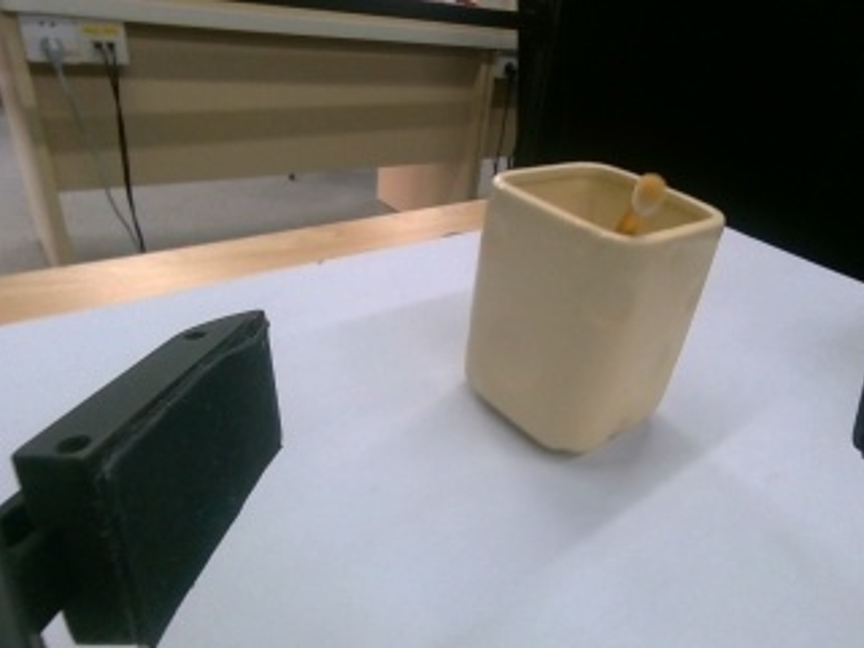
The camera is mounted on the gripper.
Query: Looking at the cup at (x=581, y=303), how wide is it? Tell me briefly.
Result: 98 mm
Query: What's the biggest dimension of the cup at (x=581, y=303)? Tell me briefly.
Result: Estimated 140 mm.
Query: Say how far the cup at (x=581, y=303) is from the small orange-tipped stick at (x=641, y=203). Tell me briefly.
Result: roughly 73 mm
